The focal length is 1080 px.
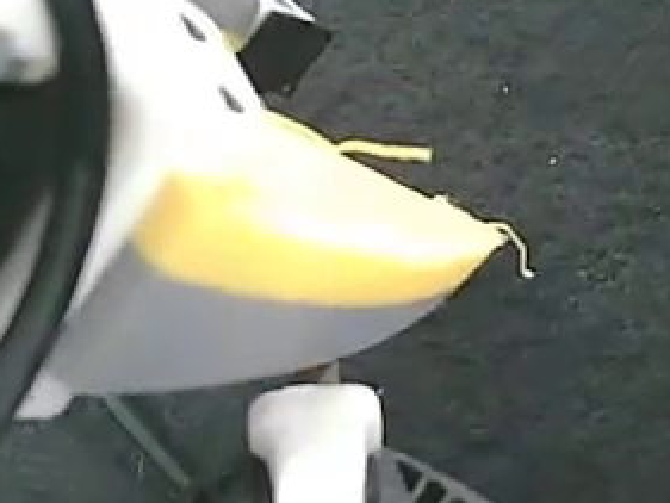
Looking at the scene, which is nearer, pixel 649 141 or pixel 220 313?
pixel 220 313

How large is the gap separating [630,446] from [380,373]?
4.8 centimetres

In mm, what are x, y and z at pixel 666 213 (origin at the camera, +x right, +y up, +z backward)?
(66, 8, -214)

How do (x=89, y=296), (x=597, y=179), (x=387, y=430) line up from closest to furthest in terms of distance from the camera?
(x=89, y=296) → (x=387, y=430) → (x=597, y=179)

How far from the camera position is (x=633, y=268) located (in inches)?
8.24

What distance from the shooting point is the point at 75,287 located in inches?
3.44

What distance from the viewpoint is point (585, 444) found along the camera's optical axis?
19.4cm

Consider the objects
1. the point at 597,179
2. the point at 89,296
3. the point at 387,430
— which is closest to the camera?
the point at 89,296

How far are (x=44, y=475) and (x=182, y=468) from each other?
25mm

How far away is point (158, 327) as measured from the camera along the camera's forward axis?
0.097 meters

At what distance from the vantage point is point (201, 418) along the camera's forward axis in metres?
0.200

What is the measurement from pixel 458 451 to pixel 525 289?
1.40 inches

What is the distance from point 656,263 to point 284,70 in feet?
0.301

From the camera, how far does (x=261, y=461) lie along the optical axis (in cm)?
12.6

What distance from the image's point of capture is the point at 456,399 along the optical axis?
199 millimetres

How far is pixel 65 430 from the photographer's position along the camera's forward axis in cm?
20.1

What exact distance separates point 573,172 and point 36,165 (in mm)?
154

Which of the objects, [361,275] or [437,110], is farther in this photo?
[437,110]

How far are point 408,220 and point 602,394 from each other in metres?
0.096

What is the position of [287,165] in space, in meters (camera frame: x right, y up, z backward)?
(-0.004, 0.008, -0.103)

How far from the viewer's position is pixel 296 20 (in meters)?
0.151

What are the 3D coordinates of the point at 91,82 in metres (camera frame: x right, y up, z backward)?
(-0.017, 0.012, -0.080)

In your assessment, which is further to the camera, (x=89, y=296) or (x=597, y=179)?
(x=597, y=179)
